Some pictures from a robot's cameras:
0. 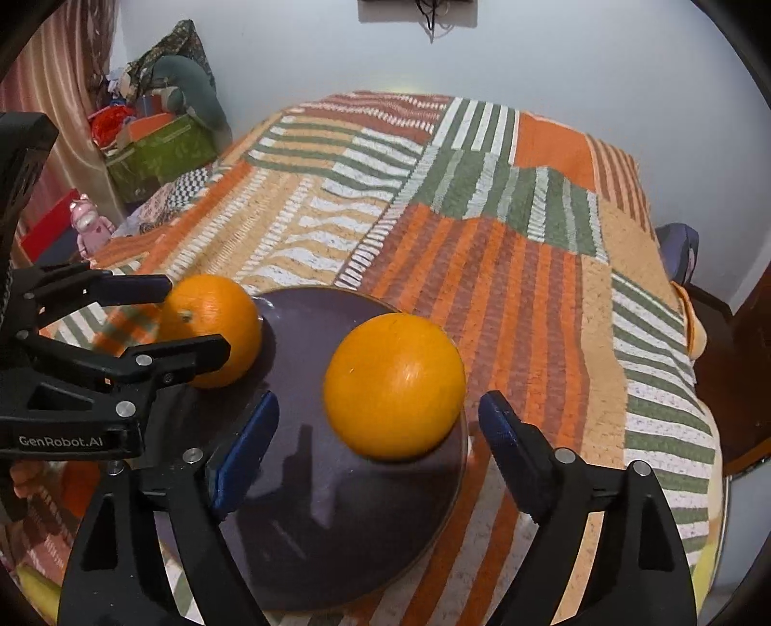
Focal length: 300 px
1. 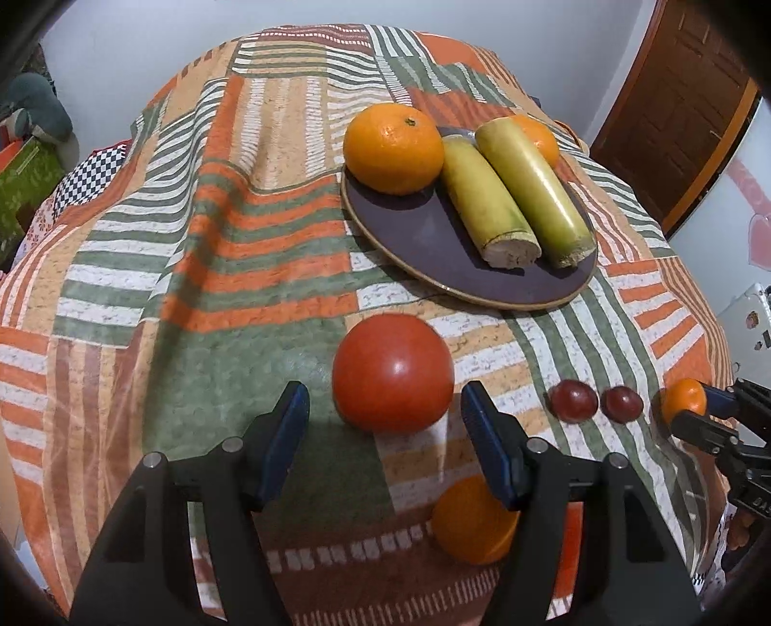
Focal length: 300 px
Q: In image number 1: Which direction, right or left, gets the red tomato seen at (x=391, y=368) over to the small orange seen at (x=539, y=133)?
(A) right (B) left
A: A
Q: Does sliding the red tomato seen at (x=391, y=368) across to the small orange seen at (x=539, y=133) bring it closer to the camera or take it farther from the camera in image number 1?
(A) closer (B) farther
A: B
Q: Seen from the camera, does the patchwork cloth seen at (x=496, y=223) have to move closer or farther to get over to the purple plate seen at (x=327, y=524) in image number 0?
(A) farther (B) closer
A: B
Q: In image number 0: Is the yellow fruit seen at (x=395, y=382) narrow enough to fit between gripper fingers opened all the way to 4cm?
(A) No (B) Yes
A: A
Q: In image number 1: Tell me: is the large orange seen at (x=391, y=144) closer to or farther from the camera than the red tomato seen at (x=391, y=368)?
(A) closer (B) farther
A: B
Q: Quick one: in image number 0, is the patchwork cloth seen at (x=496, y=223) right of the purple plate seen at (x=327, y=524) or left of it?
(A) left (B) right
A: B
